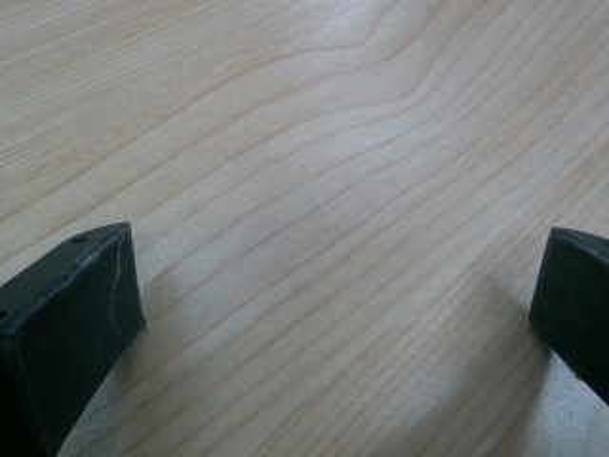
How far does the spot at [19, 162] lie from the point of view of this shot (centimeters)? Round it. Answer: Close to 11 cm.
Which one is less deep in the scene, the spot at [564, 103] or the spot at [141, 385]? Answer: The spot at [141, 385], it seems.
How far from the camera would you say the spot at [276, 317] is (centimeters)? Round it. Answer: It's 10 cm away.
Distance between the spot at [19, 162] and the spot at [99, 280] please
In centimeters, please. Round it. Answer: About 7 cm.
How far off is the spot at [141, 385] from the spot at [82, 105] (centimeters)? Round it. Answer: Best guess: 8 cm.
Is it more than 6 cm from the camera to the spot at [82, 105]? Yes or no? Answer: yes
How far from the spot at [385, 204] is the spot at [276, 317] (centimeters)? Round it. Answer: About 4 cm apart.
